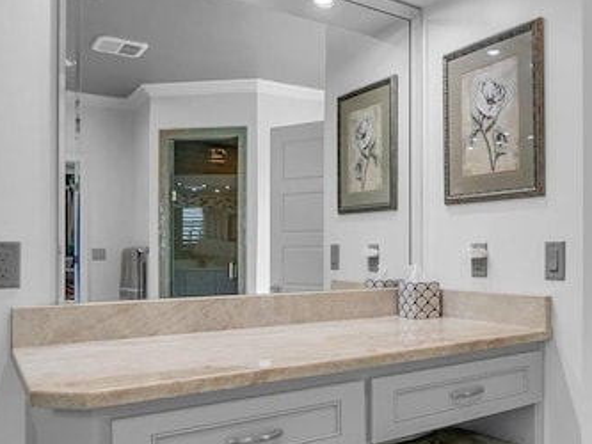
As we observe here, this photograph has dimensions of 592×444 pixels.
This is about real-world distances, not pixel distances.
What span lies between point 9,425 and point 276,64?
4.22 ft

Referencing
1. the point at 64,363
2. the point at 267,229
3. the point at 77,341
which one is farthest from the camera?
the point at 267,229

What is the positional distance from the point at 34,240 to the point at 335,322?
930mm

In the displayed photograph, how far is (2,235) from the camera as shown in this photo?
1.62m

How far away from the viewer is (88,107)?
69.6 inches

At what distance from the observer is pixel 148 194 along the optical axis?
1835 mm

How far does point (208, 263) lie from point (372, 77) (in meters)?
0.96

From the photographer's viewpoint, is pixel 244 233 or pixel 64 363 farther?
pixel 244 233

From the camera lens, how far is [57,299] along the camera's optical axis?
1672 millimetres

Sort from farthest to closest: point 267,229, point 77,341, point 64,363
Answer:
point 267,229
point 77,341
point 64,363

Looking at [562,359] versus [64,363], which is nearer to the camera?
[64,363]

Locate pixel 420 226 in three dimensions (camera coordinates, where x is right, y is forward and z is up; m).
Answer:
(0.48, 2.27, -0.02)

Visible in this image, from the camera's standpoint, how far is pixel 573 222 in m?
1.65

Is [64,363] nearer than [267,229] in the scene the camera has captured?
Yes

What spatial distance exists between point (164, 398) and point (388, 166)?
1.37 metres

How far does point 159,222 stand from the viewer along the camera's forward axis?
1841 mm

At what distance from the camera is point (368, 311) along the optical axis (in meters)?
2.16

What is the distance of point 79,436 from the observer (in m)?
1.15

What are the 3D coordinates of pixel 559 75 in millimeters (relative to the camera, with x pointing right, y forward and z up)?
(791, 1733, 445)

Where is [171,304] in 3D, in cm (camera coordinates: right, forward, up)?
(-35, 182, -24)

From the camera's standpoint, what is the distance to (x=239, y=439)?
1.25m

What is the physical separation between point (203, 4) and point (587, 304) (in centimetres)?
148

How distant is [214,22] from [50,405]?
129cm
